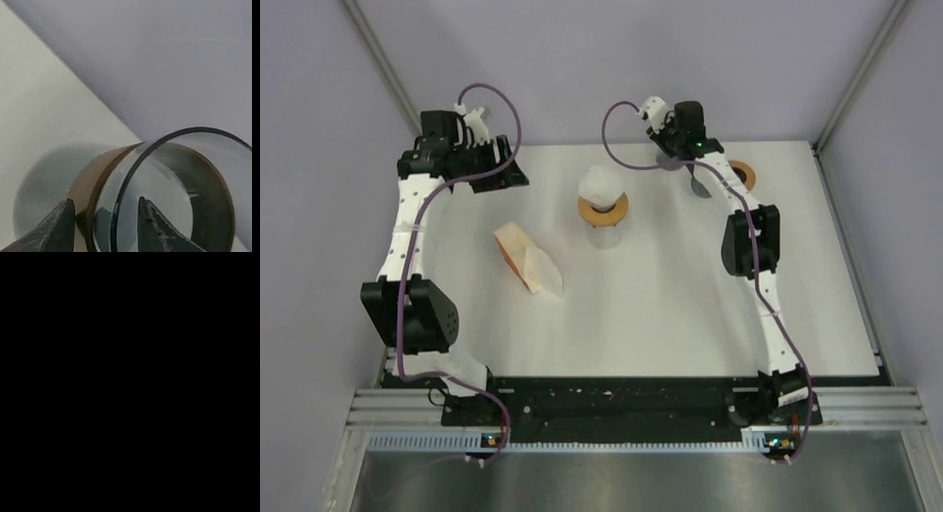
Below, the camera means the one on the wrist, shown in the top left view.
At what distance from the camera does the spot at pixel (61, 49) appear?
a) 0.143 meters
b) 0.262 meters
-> b
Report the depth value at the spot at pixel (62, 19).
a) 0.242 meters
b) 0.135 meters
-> a
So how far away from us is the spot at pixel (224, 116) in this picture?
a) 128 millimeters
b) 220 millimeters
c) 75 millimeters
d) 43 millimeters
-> b
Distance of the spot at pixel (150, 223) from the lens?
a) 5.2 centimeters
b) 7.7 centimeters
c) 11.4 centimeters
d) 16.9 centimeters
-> c
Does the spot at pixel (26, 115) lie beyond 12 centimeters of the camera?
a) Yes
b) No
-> a
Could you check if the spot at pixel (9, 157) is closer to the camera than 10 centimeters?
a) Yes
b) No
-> b
